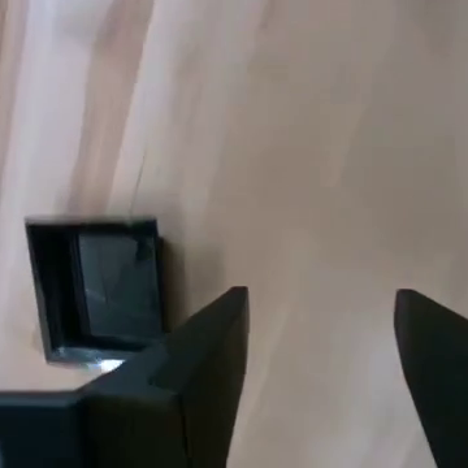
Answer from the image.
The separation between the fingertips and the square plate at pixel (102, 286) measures 11.9 centimetres.
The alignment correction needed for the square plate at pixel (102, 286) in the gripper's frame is 9.4 centimetres to the left and 2.8 centimetres down.
